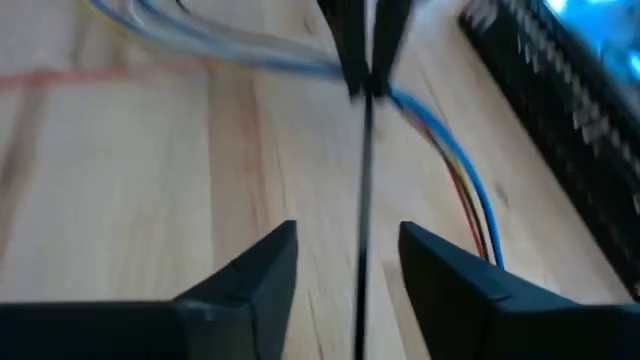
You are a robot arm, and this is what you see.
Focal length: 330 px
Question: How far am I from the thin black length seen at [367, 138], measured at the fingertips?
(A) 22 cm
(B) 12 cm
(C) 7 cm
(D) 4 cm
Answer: (B) 12 cm

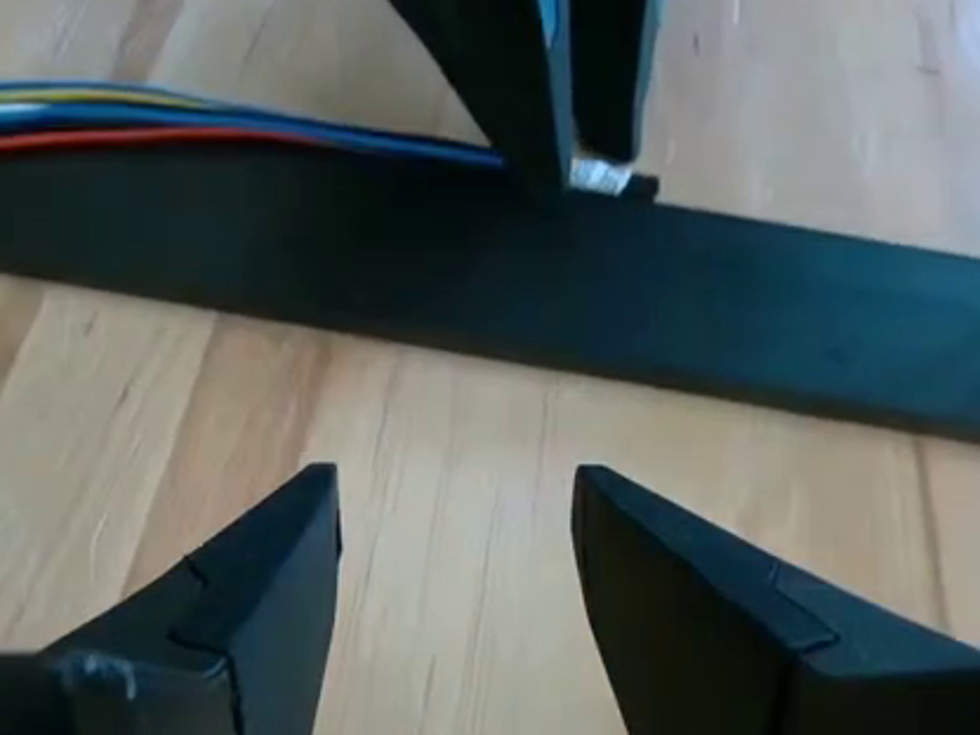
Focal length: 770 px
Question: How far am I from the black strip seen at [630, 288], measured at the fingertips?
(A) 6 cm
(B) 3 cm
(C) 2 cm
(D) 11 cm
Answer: (D) 11 cm

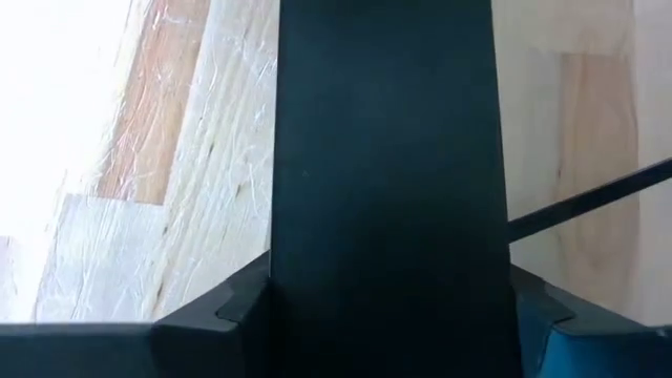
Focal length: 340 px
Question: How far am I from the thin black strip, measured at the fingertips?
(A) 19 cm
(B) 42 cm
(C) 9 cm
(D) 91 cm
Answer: (C) 9 cm

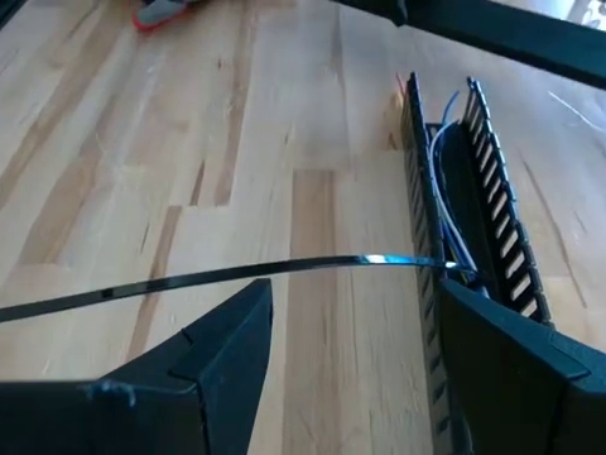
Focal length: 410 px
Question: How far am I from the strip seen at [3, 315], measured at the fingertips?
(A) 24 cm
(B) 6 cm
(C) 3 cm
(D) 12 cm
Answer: (A) 24 cm

